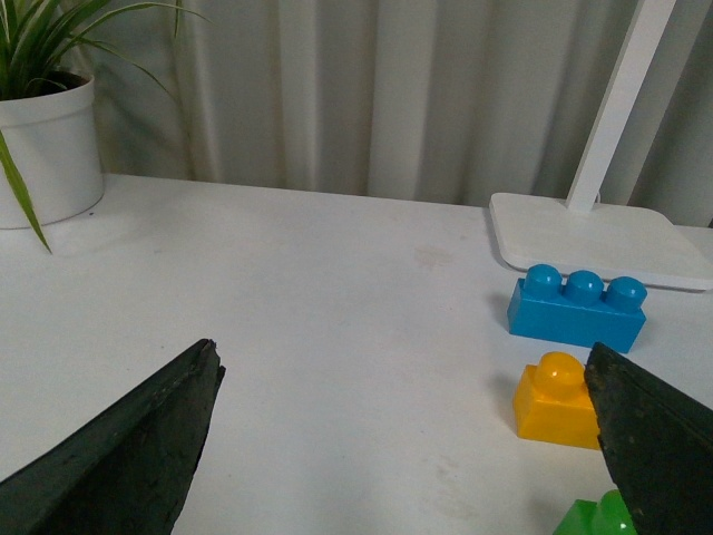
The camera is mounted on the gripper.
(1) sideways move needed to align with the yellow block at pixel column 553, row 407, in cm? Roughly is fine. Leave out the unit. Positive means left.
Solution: -11
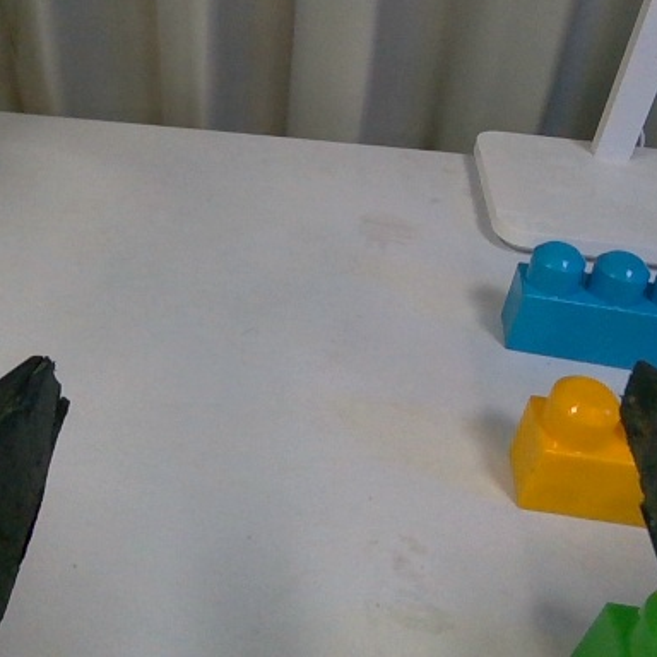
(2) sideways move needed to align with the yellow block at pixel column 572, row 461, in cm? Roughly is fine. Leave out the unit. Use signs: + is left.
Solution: -11
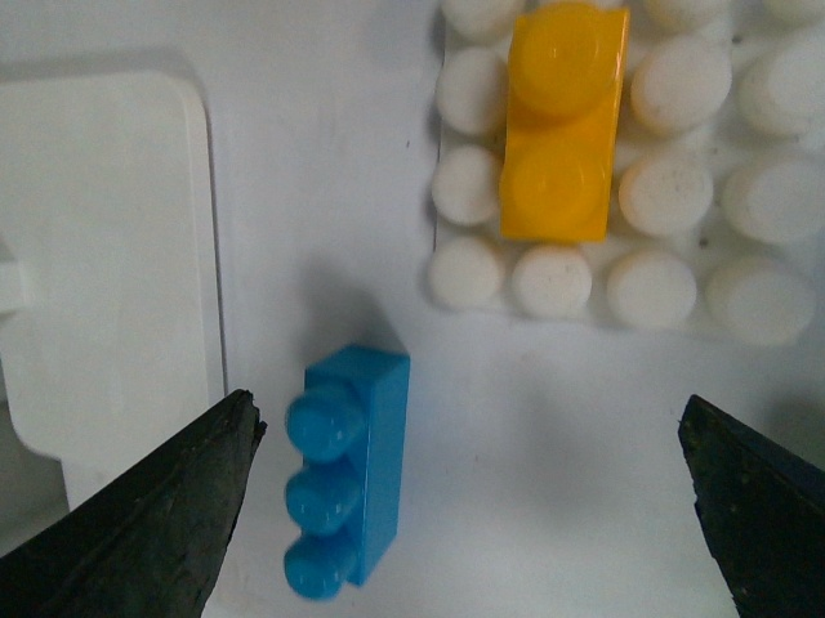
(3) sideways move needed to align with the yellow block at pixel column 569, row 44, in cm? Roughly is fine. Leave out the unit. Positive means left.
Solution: -3
